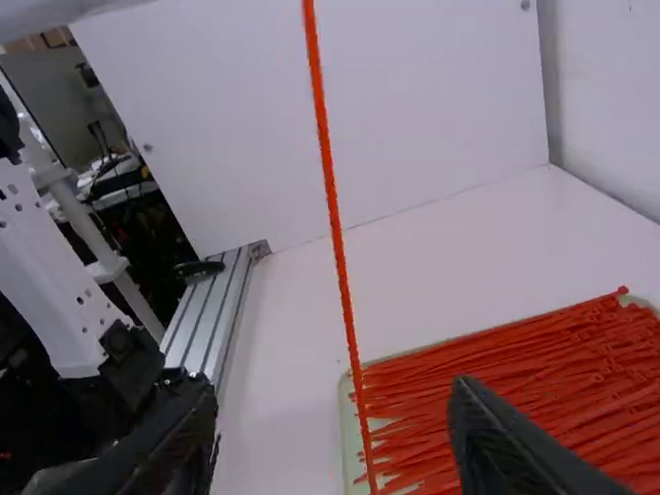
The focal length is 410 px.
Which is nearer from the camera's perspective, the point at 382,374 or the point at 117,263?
the point at 382,374

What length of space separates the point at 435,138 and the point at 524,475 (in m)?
0.79

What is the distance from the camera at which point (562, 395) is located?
396mm

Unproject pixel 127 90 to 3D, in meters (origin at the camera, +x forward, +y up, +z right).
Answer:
(0.719, 0.290, -0.366)

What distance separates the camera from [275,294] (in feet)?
2.45

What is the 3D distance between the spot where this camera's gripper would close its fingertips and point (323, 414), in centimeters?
42.1

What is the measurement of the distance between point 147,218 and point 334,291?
1.37 m

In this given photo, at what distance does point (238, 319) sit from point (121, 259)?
579 mm

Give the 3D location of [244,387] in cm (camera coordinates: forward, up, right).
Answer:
(56.6, -18.9, -12.1)

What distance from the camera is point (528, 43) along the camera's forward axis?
72.0cm

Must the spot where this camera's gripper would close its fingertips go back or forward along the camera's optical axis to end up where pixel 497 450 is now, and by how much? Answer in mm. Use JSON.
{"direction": "back", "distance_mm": 25}

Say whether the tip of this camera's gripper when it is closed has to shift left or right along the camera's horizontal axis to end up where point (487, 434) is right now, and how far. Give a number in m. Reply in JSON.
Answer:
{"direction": "right", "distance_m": 0.028}

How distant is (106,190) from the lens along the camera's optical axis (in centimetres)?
171.2

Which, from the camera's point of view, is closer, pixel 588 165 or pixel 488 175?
pixel 588 165

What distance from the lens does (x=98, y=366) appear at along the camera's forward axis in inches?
13.89

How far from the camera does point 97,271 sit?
106.5 centimetres

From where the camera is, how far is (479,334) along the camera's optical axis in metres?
0.50

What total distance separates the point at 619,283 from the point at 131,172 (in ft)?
5.66

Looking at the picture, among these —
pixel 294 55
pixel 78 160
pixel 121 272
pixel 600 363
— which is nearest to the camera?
pixel 600 363

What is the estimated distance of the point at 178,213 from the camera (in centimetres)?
84.1

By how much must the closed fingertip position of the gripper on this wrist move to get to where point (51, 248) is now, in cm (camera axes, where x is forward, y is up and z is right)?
(23.3, 3.8, -23.0)

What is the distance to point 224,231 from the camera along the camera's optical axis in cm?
86.4

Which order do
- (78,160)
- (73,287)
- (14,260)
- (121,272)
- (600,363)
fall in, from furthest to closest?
(78,160) → (121,272) → (600,363) → (73,287) → (14,260)

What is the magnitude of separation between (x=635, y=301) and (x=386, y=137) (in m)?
0.49

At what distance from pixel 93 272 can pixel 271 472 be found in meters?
0.86

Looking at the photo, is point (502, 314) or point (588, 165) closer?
point (502, 314)

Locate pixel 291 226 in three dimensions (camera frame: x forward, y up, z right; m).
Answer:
(0.864, 0.055, -0.085)
